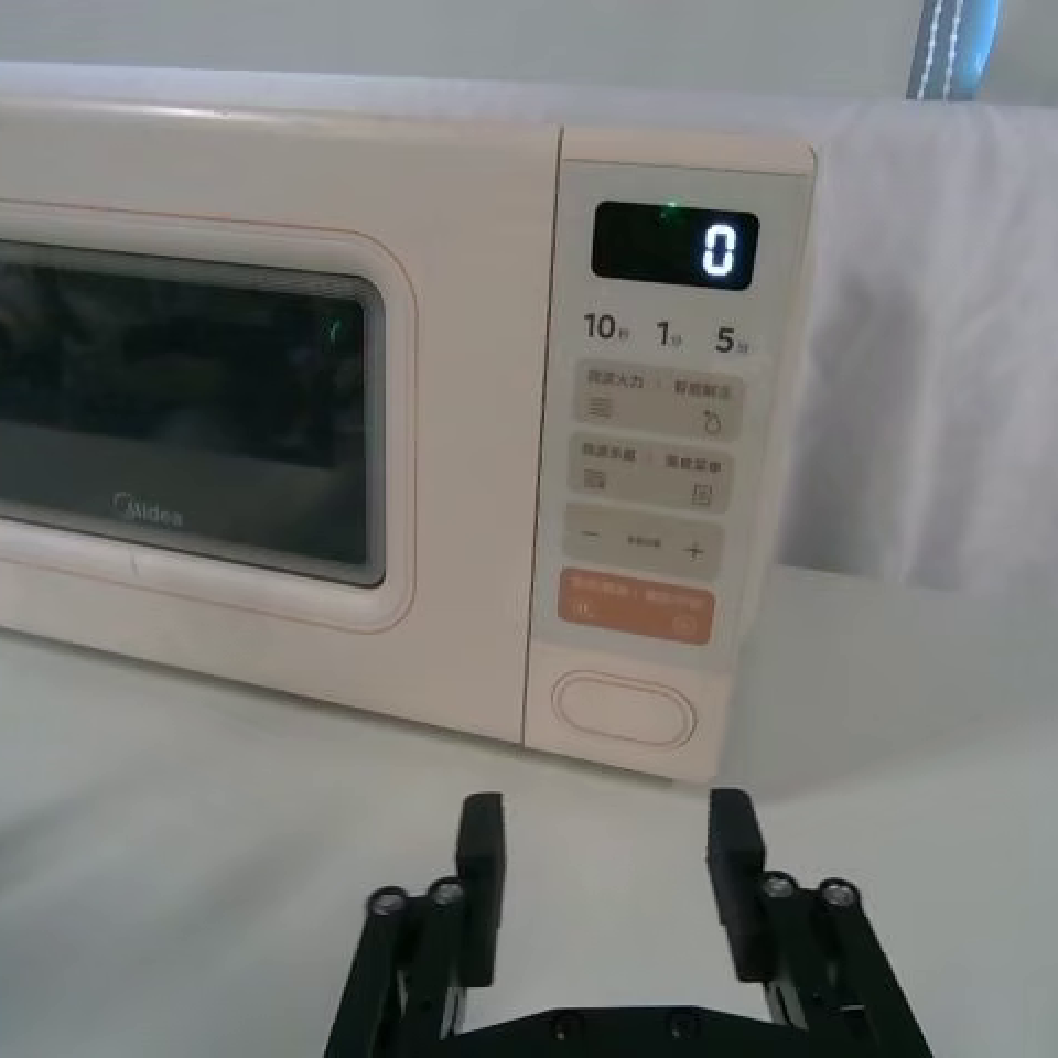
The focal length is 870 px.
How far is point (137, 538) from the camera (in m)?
0.387
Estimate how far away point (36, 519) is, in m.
0.396
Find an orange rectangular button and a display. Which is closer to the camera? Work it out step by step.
Orange rectangular button: pixel (622, 605), depth ≈ 33.1 cm
Display: pixel (677, 243), depth ≈ 28.1 cm
Compare the depths: 28.1 < 33.1
Closer: display
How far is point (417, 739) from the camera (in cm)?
38.9
